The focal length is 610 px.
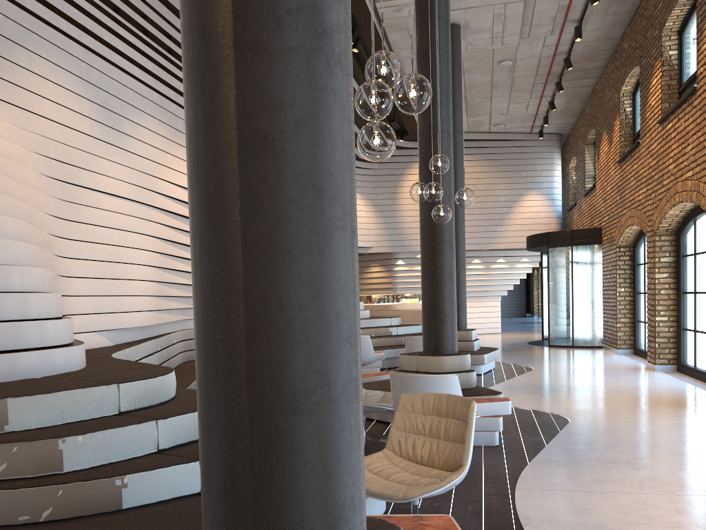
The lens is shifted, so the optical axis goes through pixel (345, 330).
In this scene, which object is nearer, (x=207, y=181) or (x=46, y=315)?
(x=207, y=181)

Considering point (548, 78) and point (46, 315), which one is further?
point (548, 78)

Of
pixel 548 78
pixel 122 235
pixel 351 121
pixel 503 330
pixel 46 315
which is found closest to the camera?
pixel 351 121

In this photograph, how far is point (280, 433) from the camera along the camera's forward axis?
122 cm

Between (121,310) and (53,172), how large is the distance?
162cm

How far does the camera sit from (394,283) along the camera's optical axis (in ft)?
63.4

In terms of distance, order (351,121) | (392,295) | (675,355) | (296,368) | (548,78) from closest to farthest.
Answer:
1. (296,368)
2. (351,121)
3. (675,355)
4. (548,78)
5. (392,295)

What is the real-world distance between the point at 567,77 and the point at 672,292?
21.3ft

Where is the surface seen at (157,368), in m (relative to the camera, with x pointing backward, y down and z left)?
(-3.97, 0.25, 1.23)

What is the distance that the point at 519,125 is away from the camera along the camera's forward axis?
17.5m

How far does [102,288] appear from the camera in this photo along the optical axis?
248 inches

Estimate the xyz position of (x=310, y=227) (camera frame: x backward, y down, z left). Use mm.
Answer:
(-1219, -207, 71)

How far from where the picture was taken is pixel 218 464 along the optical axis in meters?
1.26

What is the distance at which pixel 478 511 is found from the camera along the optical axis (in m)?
3.77

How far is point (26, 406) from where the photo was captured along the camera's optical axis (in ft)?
9.80

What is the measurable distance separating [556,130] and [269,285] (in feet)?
62.4

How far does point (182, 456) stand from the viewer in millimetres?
3136

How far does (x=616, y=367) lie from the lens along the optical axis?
10.5 meters

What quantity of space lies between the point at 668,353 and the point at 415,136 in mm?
10383

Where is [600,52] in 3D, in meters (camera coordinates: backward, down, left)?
(-12.33, -5.63, -5.16)

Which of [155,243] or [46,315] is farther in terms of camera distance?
[155,243]

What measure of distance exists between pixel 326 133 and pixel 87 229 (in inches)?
216

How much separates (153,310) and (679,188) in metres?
7.29
